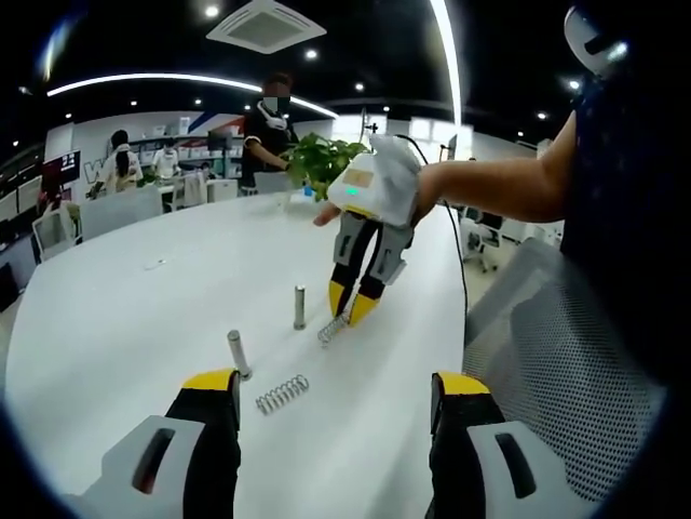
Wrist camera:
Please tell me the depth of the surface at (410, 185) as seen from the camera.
174 millimetres from the camera.

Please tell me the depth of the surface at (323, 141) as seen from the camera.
779 millimetres from the camera.

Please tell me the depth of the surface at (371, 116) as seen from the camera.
4515 millimetres from the camera.

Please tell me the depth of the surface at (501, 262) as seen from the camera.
3228 millimetres from the camera.

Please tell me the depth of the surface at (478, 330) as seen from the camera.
293 millimetres from the camera.

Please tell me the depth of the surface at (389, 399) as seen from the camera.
191 millimetres from the camera.

